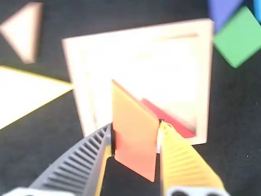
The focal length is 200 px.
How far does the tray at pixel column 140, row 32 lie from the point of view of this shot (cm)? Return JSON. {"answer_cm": 16.3}
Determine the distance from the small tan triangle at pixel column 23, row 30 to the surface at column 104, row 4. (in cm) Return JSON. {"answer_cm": 6.8}
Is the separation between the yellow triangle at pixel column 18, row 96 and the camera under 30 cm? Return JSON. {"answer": true}
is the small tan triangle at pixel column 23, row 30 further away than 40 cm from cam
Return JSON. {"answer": false}
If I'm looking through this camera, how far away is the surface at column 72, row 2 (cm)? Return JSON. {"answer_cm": 15.8}
